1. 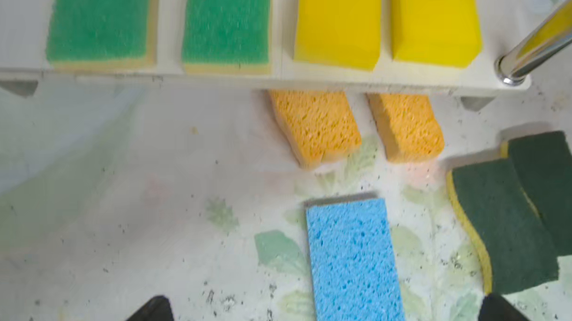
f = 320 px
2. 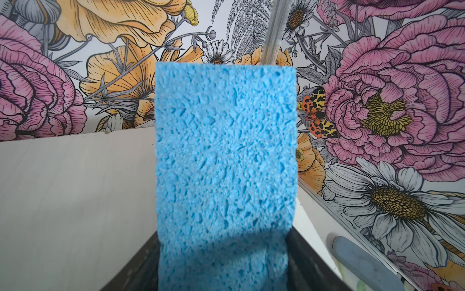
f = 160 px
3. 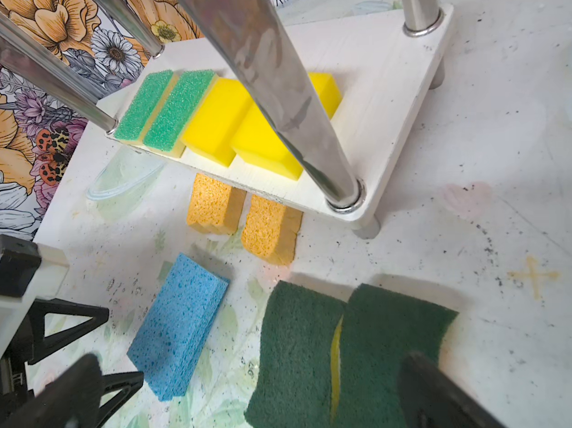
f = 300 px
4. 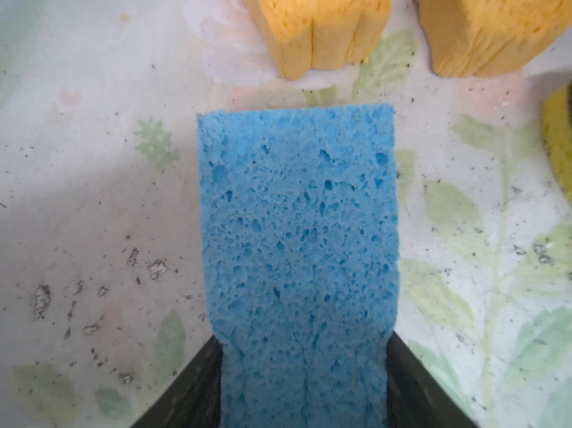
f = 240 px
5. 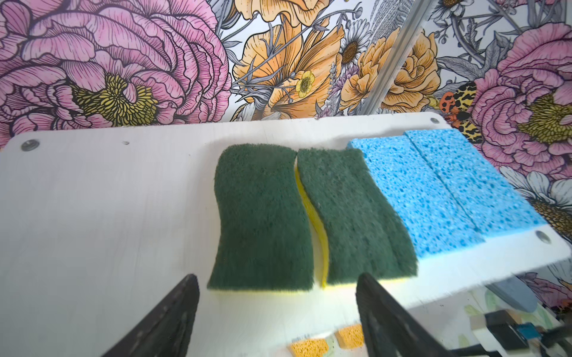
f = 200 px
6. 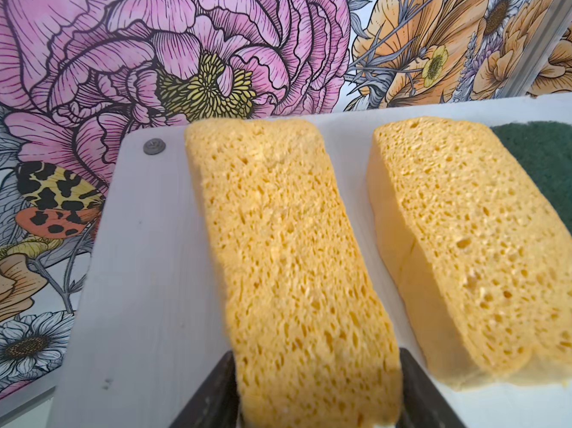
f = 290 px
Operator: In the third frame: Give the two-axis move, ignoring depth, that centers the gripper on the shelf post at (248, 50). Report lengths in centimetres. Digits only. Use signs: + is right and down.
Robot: [0.1, -8.2]
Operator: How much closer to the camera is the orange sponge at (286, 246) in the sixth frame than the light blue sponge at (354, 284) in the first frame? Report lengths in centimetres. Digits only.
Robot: 17.7
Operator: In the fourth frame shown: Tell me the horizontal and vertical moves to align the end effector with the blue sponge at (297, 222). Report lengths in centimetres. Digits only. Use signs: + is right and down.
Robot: [-0.2, -4.5]
